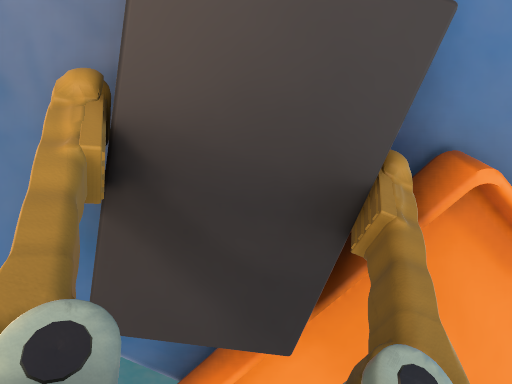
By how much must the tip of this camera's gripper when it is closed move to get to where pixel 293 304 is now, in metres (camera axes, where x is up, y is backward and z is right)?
(-0.066, -0.006, 0.020)

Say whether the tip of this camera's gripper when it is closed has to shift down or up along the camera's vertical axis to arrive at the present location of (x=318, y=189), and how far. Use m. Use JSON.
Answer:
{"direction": "down", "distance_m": 0.018}

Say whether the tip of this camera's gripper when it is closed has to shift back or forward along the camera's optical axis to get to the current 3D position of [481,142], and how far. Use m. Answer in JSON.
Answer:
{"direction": "forward", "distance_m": 0.031}

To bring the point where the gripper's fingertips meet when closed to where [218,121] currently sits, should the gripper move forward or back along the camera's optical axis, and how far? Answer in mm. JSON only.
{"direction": "back", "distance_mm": 30}

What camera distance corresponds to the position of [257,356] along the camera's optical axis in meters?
0.176

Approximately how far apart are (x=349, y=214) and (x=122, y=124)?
0.083 meters

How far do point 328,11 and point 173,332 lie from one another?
13.1 centimetres

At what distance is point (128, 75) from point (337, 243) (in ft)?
0.301

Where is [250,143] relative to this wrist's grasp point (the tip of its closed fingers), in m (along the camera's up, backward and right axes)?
(-0.004, 0.026, 0.003)

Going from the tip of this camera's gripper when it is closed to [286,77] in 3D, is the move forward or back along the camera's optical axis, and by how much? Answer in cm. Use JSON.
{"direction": "back", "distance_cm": 3.4}

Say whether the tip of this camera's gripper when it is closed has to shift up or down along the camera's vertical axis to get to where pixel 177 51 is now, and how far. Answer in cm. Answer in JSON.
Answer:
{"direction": "up", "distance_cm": 2.0}

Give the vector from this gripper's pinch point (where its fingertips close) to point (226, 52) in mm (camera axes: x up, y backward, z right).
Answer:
(20, 39, -4)

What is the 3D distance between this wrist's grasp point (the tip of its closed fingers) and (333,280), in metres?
0.082

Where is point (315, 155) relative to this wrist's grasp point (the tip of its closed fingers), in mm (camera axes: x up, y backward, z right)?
(-7, 22, 24)

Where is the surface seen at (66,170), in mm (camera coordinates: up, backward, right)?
(5, -82, -46)

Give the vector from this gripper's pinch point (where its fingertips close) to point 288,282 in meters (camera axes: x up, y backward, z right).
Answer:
(-0.056, -0.001, 0.017)

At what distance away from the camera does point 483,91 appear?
15.4cm

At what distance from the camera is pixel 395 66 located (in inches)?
4.02

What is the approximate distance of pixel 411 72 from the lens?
4.07 inches

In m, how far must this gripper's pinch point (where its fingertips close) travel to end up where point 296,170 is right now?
0.030
